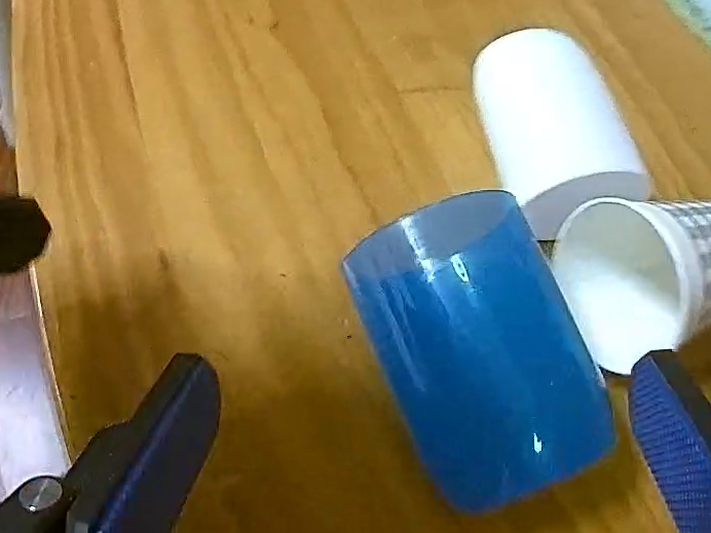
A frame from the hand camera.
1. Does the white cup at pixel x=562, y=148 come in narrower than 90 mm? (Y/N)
Y.
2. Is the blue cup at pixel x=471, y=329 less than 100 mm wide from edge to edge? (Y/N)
Y.
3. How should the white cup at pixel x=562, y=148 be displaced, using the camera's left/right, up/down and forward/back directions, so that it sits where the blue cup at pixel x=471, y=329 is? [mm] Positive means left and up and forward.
41, -58, -62
